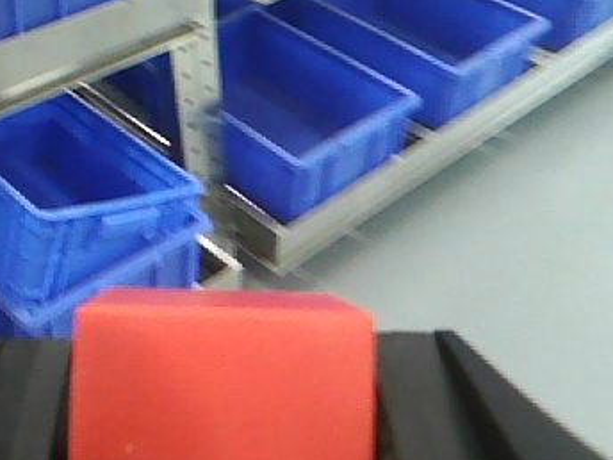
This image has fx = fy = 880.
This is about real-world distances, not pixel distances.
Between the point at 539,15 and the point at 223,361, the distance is 2.10 metres.
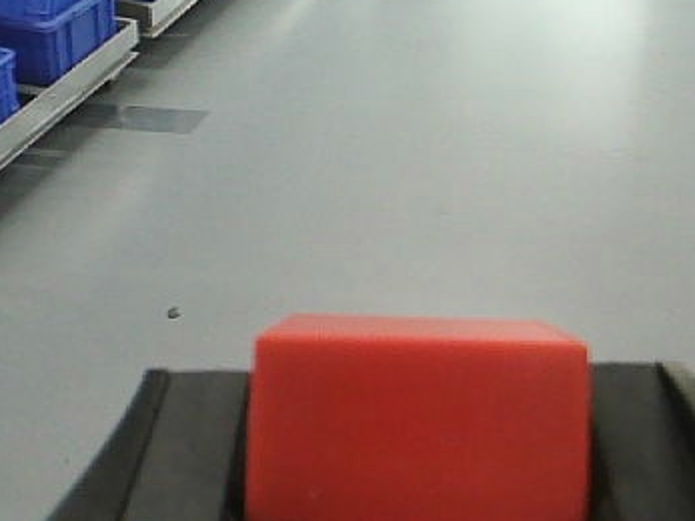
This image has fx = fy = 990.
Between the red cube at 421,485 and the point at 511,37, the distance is 2.76 metres.
